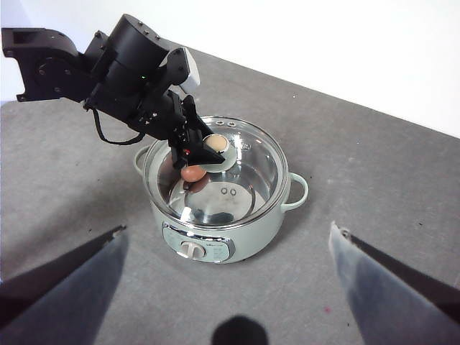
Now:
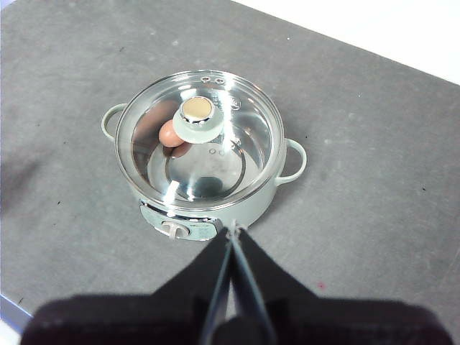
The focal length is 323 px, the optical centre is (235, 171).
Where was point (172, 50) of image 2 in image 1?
hidden
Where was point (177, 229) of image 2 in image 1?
[195, 249]
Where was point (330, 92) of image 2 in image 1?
[331, 140]
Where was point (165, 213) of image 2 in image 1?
[185, 233]
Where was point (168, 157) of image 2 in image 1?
[187, 191]
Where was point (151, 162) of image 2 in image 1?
[172, 194]
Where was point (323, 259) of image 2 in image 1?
[327, 285]
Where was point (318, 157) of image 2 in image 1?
[321, 194]
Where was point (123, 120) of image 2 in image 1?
[152, 155]
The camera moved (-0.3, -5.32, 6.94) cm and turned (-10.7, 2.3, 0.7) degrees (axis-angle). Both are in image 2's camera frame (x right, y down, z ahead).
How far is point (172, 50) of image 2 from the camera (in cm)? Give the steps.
In image 1: hidden, so can't triangulate
Depth by eye ~ 73.5 cm
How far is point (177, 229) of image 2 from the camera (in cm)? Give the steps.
In image 1: (195, 249)
Lens distortion: small
Without the rotation = (195, 249) rotated by (10.7, -2.3, -0.7) degrees = (184, 188)
Shift in y = 188 - 229 = -41 px
Pixels from centre = 188 - 171 = 17 px
Depth = (focal length * move down - pixels from centre * move ahead) / shift = (323 * (-5.32) - 17 * 6.94) / (-41) = (-1718.36 - 117.98) / (-41) = -1836.34 / (-41) = 44.8 cm
